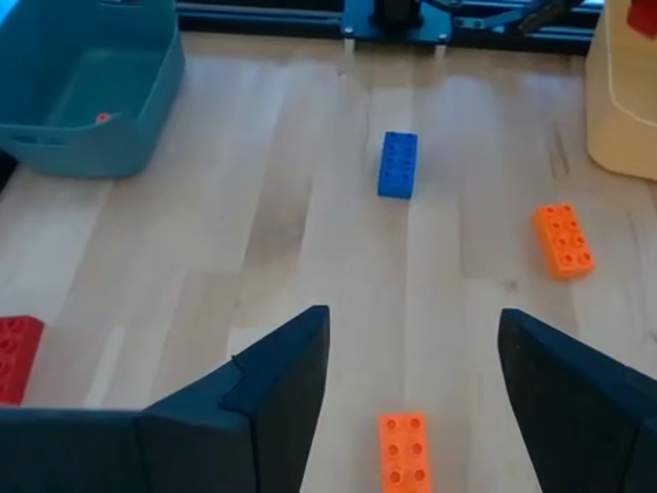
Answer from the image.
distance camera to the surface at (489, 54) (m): 0.516
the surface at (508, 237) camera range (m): 0.389
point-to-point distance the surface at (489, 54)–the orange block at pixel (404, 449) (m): 0.454
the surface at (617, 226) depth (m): 0.386
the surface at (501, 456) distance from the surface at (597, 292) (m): 0.163
